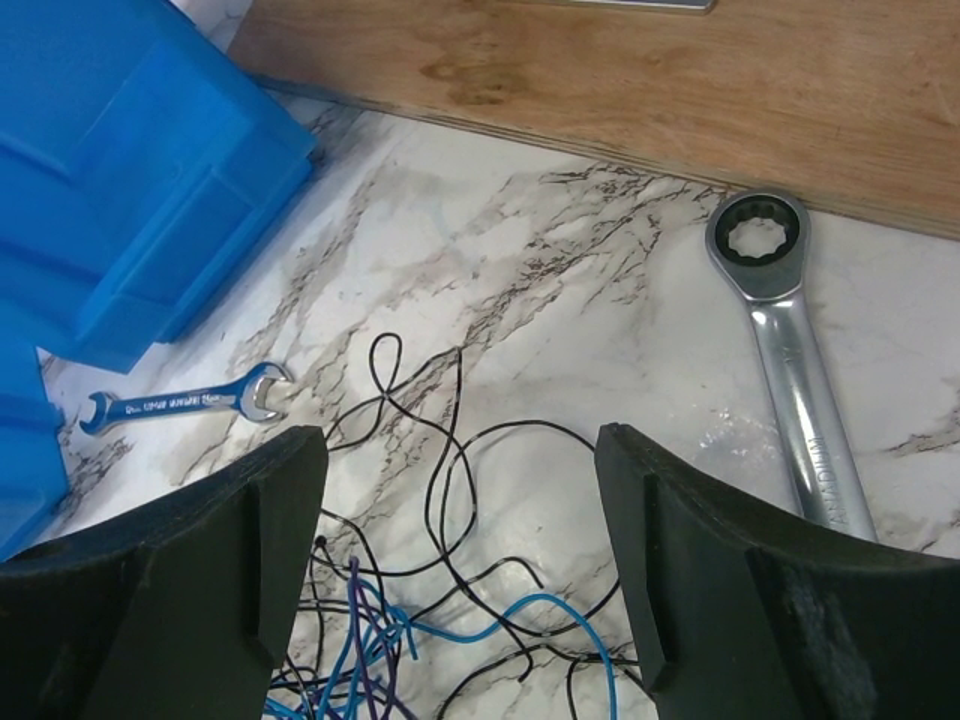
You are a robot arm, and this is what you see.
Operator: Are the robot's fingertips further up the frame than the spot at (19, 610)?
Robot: yes
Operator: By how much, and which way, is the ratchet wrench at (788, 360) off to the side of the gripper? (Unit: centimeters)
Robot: 10.3 to the right
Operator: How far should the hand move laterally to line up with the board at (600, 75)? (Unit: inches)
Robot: 2.1 to the right
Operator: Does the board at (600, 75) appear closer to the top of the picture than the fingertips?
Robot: yes
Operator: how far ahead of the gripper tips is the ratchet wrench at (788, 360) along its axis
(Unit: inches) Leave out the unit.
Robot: 1.5
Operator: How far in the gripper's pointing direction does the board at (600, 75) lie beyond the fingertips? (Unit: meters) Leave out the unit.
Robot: 0.156
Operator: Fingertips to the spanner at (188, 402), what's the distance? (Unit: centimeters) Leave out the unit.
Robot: 20.7
